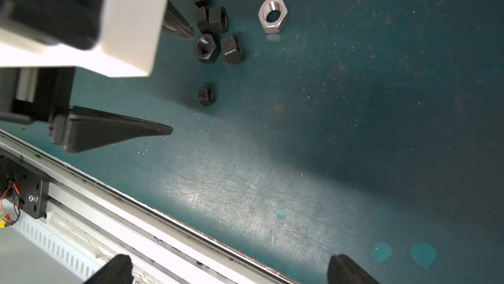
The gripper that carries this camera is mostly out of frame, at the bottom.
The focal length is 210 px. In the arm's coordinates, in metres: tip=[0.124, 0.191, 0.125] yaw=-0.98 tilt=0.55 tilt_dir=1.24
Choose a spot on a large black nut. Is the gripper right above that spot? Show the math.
Large black nut: at (206, 48)
Spot straight below the gripper: (267, 202)
Gap right in the image: about -0.066 m
Gap up in the image: about 0.148 m
Image right, in the arm's axes = (cos(yaw), sin(yaw)) = (cos(-0.98), sin(-0.98)) = (0.557, -0.830)
Image up, in the arm's axes = (-sin(yaw), cos(yaw)) = (0.830, 0.557)
Move = gap right * image right + gap up * image up = -0.066 * (0.557, -0.830) + 0.148 * (0.830, 0.557) = (0.086, 0.137) m
Goal = tip + move = (0.124, 0.191) + (0.086, 0.137) = (0.210, 0.328) m
Length of the move = sqrt(0.086^2 + 0.137^2) = 0.162 m
Lined up (within 0.02 m)? 0.162 >= 0.02, so no
